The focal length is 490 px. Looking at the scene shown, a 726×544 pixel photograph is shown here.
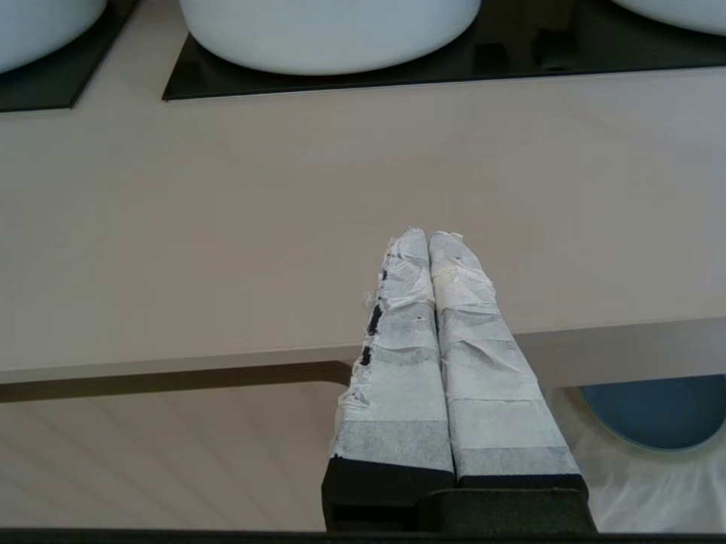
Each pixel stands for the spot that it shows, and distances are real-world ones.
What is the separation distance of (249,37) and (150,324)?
272 millimetres

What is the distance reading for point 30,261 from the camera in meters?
0.331

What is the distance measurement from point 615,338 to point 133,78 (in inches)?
18.29

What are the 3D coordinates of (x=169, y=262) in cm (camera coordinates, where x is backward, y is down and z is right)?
(-32.1, -0.6, -12.4)

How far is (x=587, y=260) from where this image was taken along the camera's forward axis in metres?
0.300

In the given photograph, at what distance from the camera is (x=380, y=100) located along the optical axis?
424 millimetres

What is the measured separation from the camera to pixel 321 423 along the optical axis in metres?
0.332

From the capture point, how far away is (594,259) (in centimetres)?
30.0

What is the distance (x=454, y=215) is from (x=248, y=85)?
0.237 meters

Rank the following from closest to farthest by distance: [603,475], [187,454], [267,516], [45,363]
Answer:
[45,363] < [187,454] < [267,516] < [603,475]

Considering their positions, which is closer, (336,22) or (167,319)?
(167,319)

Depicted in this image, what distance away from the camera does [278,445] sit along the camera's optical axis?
354 mm

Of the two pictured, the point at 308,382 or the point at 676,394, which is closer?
the point at 308,382

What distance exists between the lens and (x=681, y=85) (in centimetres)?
41.3

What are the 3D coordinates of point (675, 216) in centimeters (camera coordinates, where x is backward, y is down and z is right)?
(-32.0, -3.8, 21.2)

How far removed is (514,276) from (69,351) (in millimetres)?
261

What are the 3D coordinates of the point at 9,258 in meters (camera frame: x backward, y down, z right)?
(-0.334, -0.009, -0.234)

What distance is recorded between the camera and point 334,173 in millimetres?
367

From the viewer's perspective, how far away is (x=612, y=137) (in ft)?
1.232

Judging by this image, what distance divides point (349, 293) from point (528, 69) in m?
0.292

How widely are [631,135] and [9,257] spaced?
458mm

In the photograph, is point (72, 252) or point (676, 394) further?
point (676, 394)

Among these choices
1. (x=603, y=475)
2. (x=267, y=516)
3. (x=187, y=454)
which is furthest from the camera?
(x=603, y=475)
